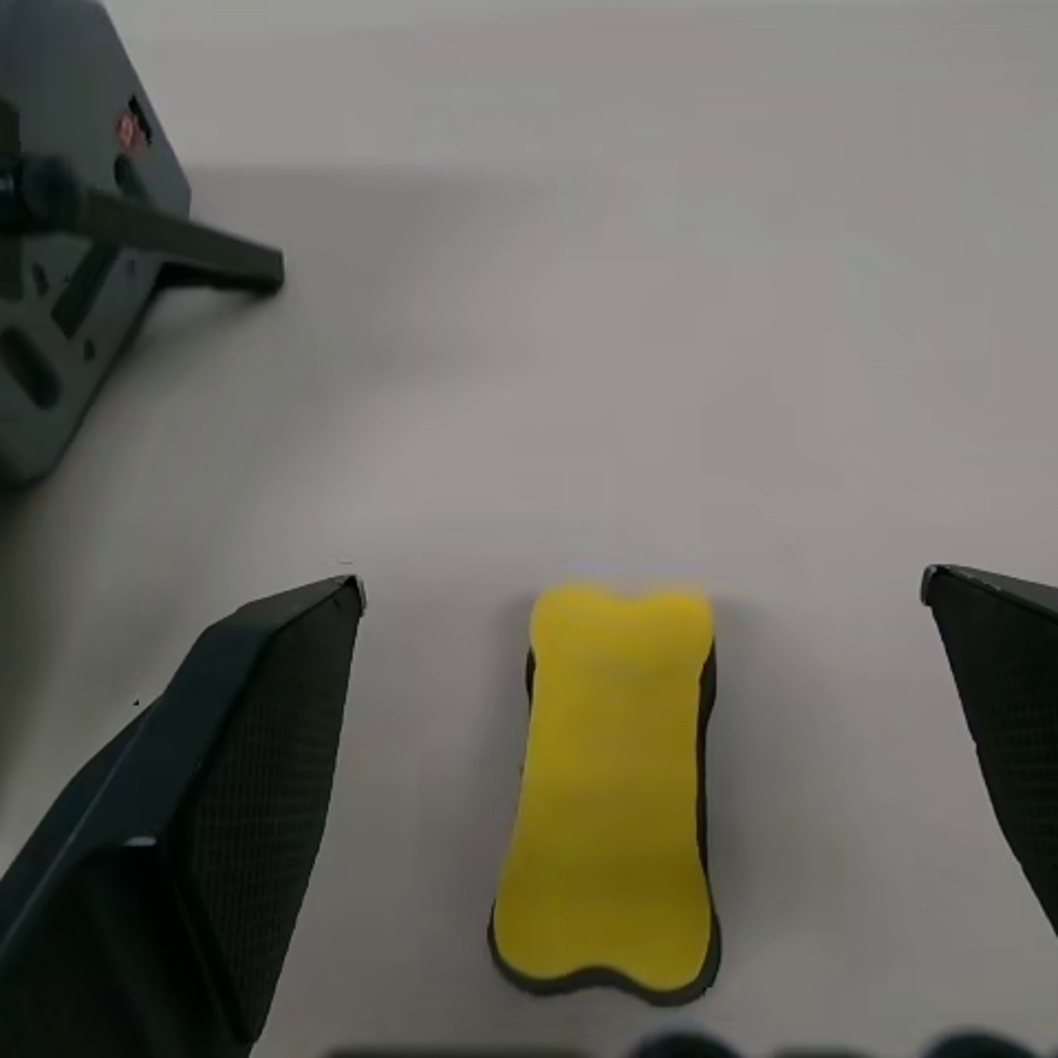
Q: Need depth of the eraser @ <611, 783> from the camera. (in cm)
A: 15 centimeters
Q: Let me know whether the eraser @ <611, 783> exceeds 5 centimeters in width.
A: Nope
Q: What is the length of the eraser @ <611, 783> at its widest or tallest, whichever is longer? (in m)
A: 0.07 meters
